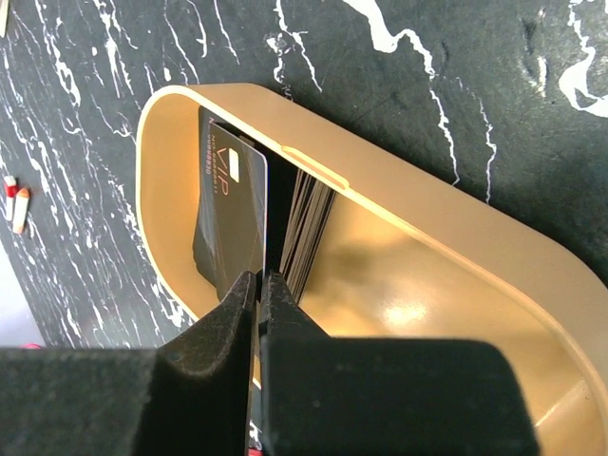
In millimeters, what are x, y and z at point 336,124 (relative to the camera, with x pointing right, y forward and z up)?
(11, 146, 36)

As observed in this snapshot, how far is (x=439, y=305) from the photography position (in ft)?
0.483

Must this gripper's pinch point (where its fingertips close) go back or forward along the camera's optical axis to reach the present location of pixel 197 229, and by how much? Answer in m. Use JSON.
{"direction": "forward", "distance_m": 0.049}

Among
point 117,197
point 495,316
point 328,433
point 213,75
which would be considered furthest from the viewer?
point 117,197

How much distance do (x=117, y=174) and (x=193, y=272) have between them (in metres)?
0.144

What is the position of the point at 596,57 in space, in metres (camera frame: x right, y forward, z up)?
(0.070, 0.102, 0.041)

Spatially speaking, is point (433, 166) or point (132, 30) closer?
point (433, 166)

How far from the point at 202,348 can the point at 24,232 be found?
0.625 m

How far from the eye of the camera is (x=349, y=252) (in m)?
0.168

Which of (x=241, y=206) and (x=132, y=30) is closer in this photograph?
(x=241, y=206)

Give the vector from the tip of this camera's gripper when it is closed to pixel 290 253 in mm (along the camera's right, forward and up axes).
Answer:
(10, 13, 9)

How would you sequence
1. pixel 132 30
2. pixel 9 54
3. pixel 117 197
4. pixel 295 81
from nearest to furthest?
pixel 295 81, pixel 132 30, pixel 117 197, pixel 9 54

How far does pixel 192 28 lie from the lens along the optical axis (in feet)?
0.646

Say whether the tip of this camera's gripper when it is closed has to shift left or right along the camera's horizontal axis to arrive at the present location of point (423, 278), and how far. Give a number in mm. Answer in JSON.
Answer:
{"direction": "right", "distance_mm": 58}

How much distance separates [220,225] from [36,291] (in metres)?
0.621

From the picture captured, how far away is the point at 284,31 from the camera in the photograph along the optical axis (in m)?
0.162

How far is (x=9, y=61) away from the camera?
39.9 cm

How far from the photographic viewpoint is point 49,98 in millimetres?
351

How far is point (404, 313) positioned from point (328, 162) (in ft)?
0.235

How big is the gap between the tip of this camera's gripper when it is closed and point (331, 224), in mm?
40

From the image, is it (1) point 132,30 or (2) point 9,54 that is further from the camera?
(2) point 9,54

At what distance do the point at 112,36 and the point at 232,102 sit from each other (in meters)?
0.164

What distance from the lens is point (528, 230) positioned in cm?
11.3

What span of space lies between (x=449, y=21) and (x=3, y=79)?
0.492m

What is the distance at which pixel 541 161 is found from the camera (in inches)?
4.57

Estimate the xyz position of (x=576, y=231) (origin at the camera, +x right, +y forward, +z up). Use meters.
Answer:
(0.074, 0.115, -0.001)

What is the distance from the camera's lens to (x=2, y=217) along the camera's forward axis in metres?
0.655
